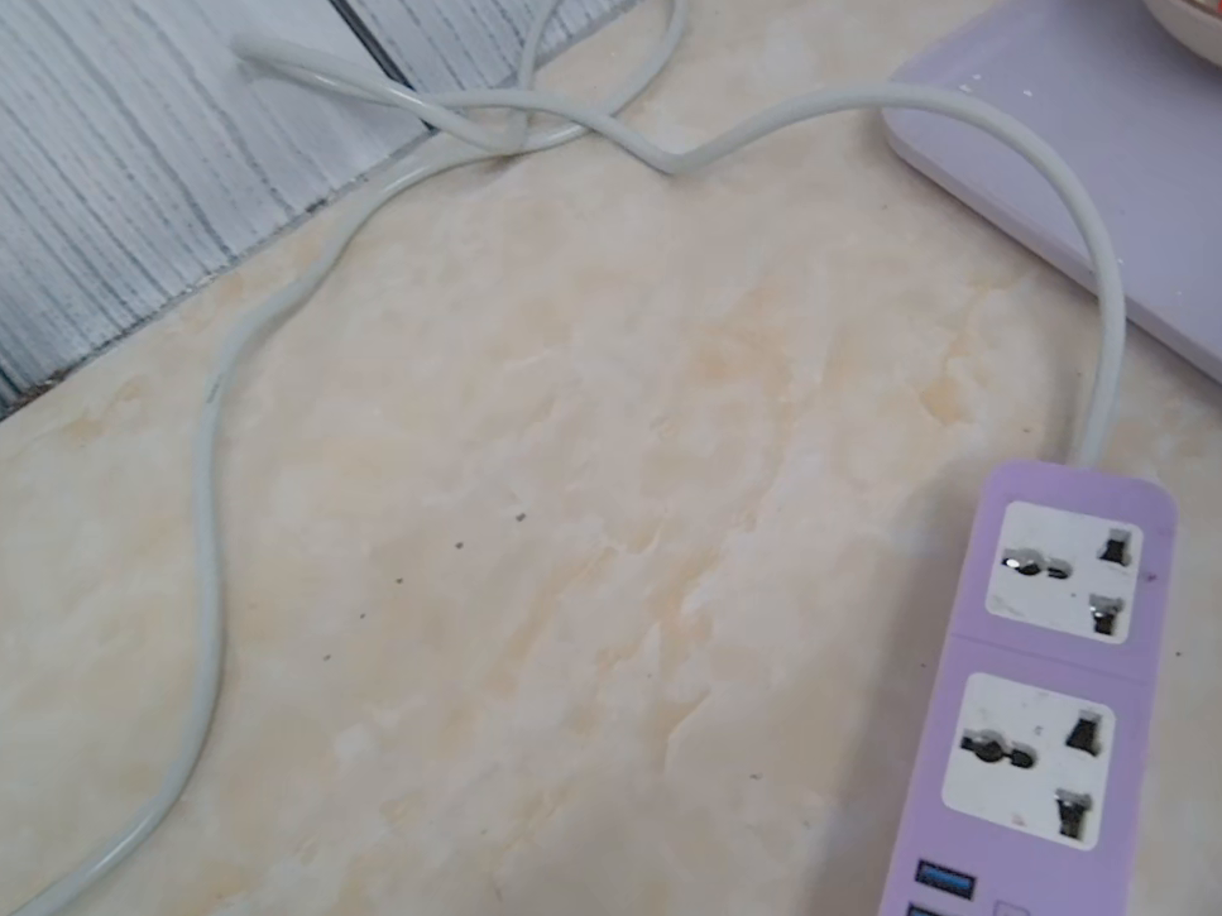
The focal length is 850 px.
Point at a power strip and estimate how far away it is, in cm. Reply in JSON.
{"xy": [1007, 882], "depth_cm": 17.5}
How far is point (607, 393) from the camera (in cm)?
29.5
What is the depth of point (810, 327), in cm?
29.3
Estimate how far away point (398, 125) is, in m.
0.39
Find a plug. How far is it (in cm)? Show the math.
Position in the image: (1067, 556)
Edge pixels: (1053, 630), (1080, 513)
Apparent size = sqrt((1080 - 1053)^2 + (630 - 513)^2) = 120 px
True size: about 3.0 cm
Depth = focal length * true size / apparent size = 850 * 3.0 / 120 = 21.2 cm
